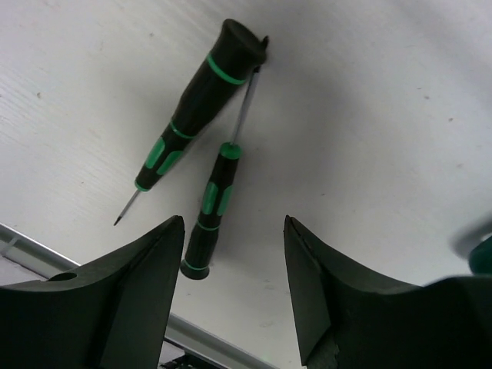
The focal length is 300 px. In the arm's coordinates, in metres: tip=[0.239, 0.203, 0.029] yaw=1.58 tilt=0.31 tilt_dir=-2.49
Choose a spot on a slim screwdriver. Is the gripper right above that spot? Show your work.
Slim screwdriver: pixel (238, 51)
Going straight down, the gripper lands at: (241, 199)
Error right in the image ≈ 0.003 m
Error up in the image ≈ 0.079 m
Image right, in the arm's axes = (cos(yaw), sin(yaw)) = (cos(1.58), sin(1.58)) = (-0.009, 1.000)
Image up, in the arm's axes = (-sin(yaw), cos(yaw)) = (-1.000, -0.009)
Move = error right · image right + error up · image up = 0.003 · (-0.009, 1.000) + 0.079 · (-1.000, -0.009) = (-0.079, 0.002) m
Target = tip + move = (0.239, 0.203) + (-0.079, 0.002) = (0.160, 0.205) m
Length of the move = √((-0.079)² + 0.002²) = 0.079 m
Lined up (within 0.02 m)? 0.079 ≥ 0.02, so no
